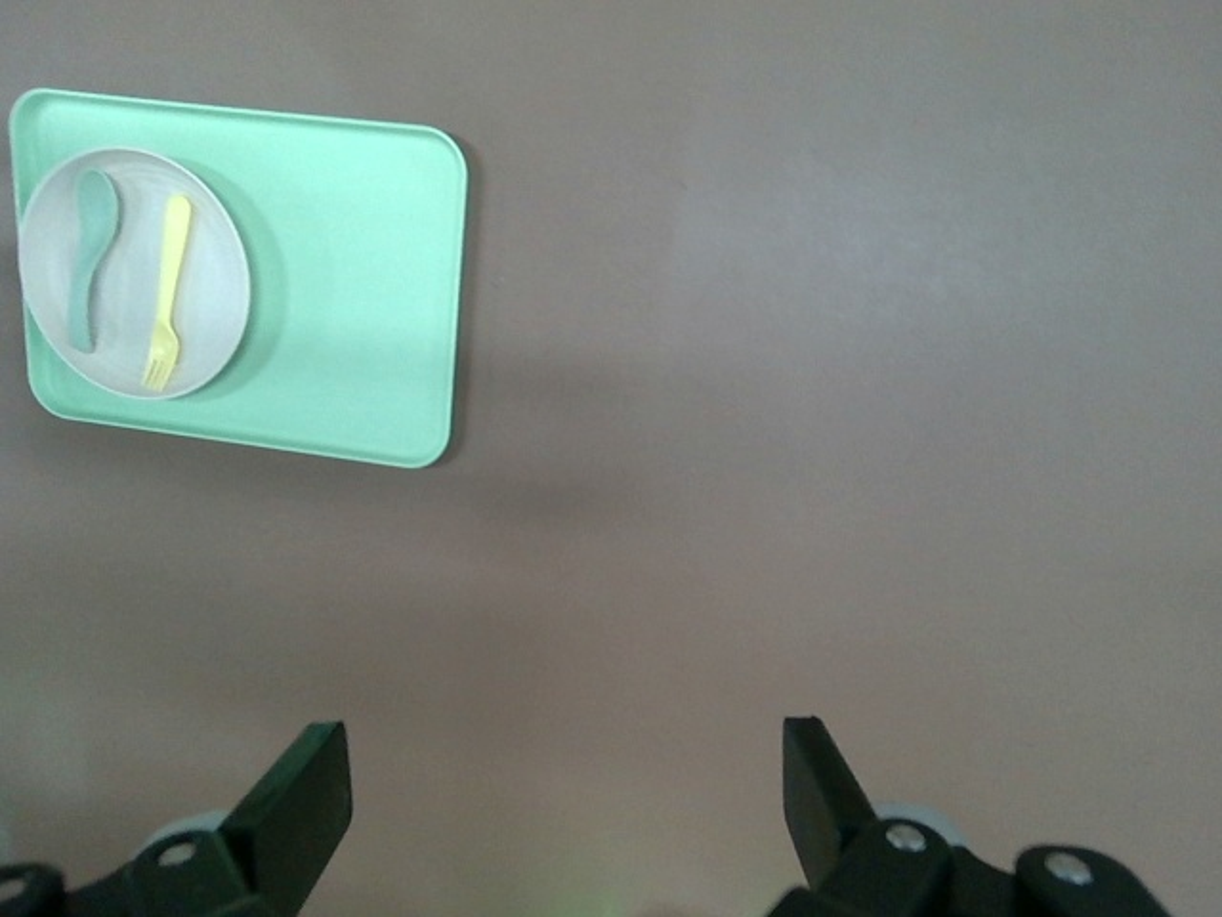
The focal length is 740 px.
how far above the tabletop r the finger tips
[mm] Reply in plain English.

The drop is 432 mm.

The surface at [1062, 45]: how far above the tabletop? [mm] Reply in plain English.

Its height is 0 mm.

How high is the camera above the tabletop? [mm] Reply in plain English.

The camera is at 577 mm.

